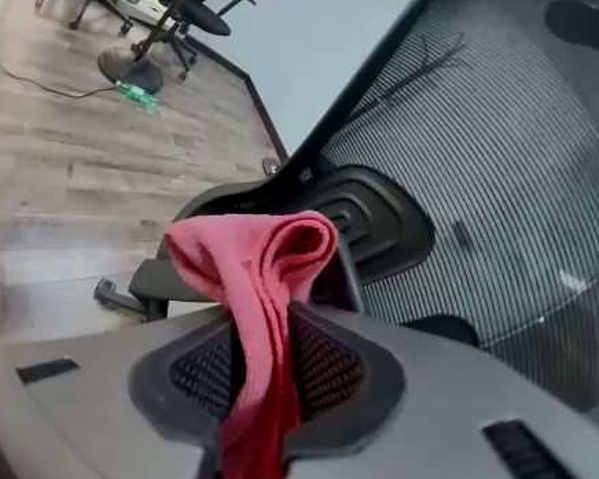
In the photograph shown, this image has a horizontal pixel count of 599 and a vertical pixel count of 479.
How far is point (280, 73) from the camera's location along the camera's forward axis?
5.447 ft

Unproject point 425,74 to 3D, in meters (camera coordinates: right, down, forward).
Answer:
(0.121, -0.143, 0.138)

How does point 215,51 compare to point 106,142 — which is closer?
point 106,142

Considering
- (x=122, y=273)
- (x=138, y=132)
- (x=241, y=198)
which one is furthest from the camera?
(x=138, y=132)

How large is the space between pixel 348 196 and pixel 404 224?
0.213ft

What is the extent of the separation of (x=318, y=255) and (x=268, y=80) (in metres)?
2.362

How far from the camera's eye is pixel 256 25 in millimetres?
1421

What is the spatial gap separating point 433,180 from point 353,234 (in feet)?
0.293

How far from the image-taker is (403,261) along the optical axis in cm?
17.7

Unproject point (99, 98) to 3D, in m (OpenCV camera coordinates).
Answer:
(-0.906, -0.612, 0.535)

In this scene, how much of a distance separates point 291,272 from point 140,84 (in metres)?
1.334

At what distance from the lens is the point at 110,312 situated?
46.9cm

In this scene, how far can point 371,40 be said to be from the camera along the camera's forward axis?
1.200 m

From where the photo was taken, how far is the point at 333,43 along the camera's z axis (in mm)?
1338

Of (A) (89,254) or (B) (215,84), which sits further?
(B) (215,84)

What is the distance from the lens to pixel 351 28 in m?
1.233

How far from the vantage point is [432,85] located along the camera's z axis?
13.7 cm

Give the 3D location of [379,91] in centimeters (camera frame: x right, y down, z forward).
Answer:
(8.6, -14.5, 17.0)

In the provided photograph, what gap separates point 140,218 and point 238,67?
2188mm

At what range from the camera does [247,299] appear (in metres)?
0.094

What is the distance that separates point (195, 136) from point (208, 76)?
92.7 centimetres

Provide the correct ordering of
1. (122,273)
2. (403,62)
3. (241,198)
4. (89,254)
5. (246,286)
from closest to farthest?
(246,286) < (403,62) < (241,198) < (89,254) < (122,273)

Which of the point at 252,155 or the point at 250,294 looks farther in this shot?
the point at 252,155
